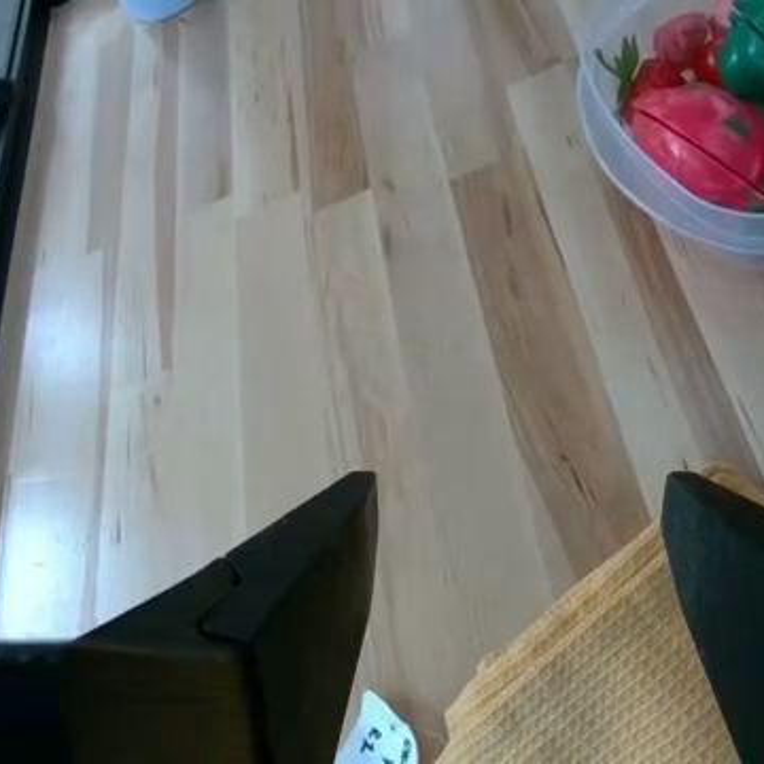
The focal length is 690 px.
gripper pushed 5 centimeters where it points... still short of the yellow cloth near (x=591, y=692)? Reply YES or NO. YES.
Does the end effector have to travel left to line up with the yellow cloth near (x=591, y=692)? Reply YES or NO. NO.
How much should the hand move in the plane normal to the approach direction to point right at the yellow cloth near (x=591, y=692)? Right by 2.7 centimeters, then down by 10.7 centimeters.
